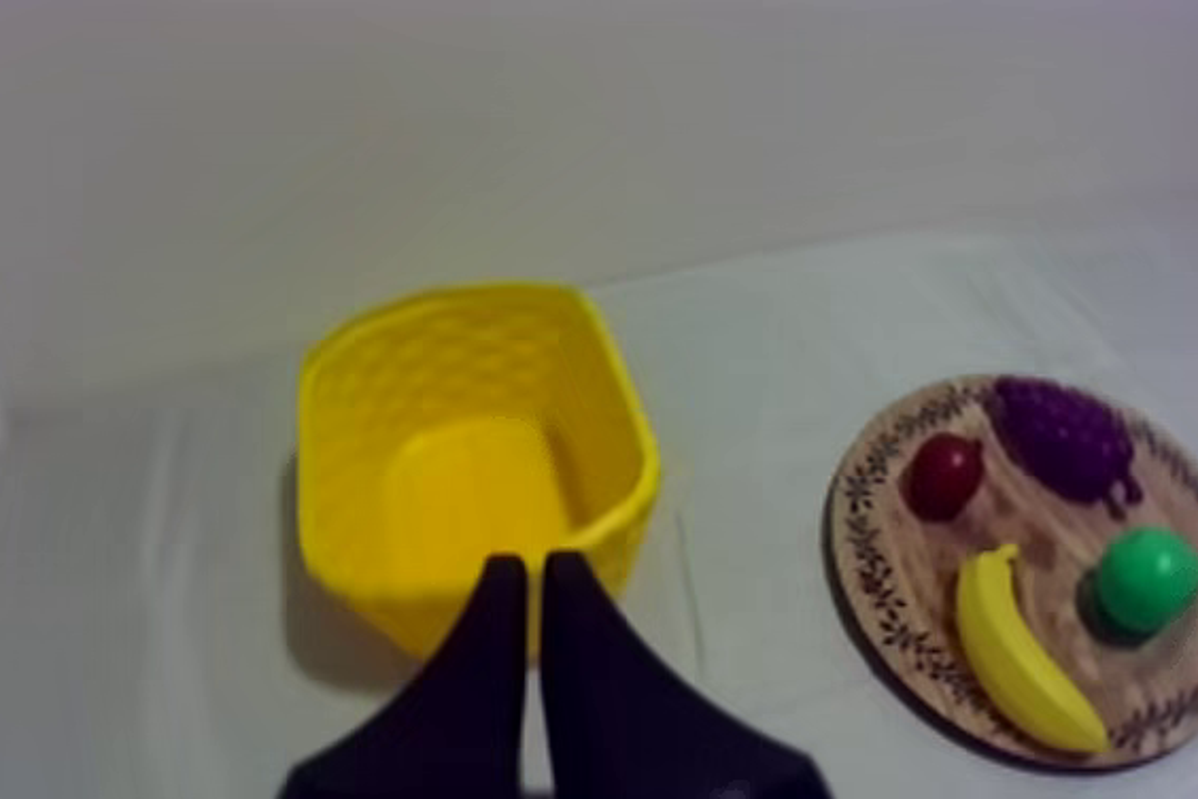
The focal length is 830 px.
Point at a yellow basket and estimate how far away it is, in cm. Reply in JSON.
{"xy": [476, 453], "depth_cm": 59.4}
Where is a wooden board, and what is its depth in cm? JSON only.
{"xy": [1156, 683], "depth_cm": 36.8}
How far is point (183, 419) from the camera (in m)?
0.657
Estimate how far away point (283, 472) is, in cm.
60.1
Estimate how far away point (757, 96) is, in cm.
64.2
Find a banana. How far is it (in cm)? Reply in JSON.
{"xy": [1037, 698], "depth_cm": 35.2}
